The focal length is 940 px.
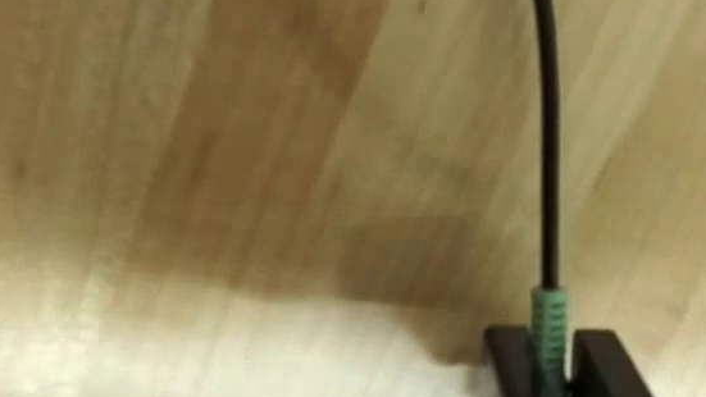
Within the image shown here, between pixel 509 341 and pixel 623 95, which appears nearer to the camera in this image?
pixel 509 341

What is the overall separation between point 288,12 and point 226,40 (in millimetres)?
12

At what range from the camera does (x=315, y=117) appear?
168 millimetres

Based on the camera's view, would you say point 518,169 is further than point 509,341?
Yes

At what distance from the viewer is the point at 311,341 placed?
178 millimetres

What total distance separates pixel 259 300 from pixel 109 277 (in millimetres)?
27

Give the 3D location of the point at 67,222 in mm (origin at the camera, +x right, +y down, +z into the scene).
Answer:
(-49, 4, 164)

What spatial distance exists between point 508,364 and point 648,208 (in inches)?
2.13

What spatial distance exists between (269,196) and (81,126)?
0.111ft

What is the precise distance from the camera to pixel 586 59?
174 mm

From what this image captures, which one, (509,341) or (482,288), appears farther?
(482,288)

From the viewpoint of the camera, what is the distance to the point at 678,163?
0.182m

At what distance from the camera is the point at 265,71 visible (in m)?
0.164

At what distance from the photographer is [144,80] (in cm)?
16.1

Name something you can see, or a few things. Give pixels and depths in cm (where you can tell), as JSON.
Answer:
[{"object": "black cable", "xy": [547, 85]}, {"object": "green plug", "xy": [550, 315], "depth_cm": 16.6}]

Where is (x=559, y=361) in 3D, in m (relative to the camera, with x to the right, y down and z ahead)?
(0.037, 0.029, 0.165)

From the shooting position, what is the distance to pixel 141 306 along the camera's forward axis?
170 millimetres

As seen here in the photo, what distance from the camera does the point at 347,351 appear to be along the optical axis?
0.590 ft
